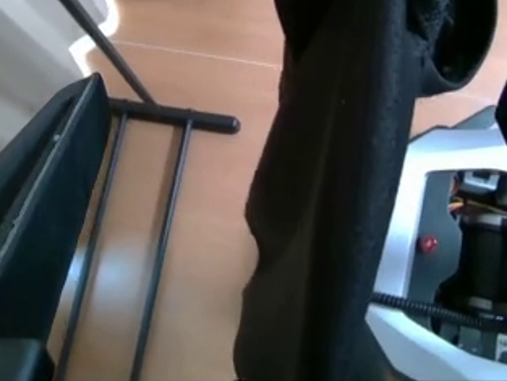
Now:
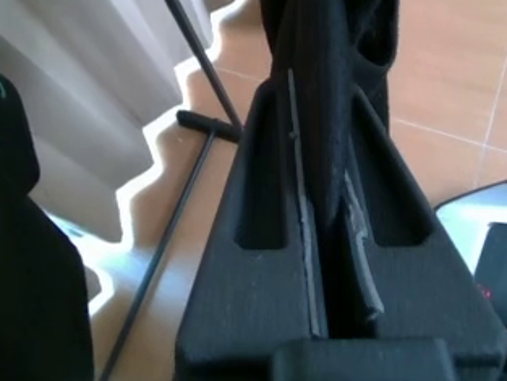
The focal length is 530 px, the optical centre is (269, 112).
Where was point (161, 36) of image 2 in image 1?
[49, 17]
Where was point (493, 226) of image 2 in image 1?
[430, 175]
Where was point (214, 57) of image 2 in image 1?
[111, 31]
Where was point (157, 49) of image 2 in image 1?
[48, 32]
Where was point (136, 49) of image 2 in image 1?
[23, 40]
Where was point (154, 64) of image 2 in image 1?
[45, 50]
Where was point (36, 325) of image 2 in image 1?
out of view
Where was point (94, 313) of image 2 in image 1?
hidden
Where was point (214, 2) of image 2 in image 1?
out of view
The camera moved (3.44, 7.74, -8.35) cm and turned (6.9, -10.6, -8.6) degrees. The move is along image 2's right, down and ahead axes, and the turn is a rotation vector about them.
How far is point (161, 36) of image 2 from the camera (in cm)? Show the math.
In image 1: (49, 17)
Lens distortion: small
With the camera's turn undone = (49, 17) rotated by (-6.9, 10.6, 8.6) degrees = (170, 63)
Shift in y = 63 - 36 = 27 px
Pixels from centre = 63 - 112 = -49 px
Depth = (focal length · move down - pixels from centre · move ahead) / shift = (530 · 7.74 - (-49) · (-8.35)) / 27 = (4102.2 - 409.15) / 27 = 3693.05 / 27 = 136.8 cm
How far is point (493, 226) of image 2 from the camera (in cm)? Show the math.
In image 1: (430, 175)
Lens distortion: small
With the camera's turn undone = (430, 175) rotated by (-6.9, 10.6, 8.6) degrees = (533, 283)
Shift in y = 283 - 226 = 57 px
Pixels from centre = 283 - 112 = 171 px
Depth = (focal length · move down - pixels from centre · move ahead) / shift = (530 · 7.74 - 171 · (-8.35)) / 57 = (4102.2 - (-1427.85)) / 57 = 5530.05 / 57 = 97.0 cm
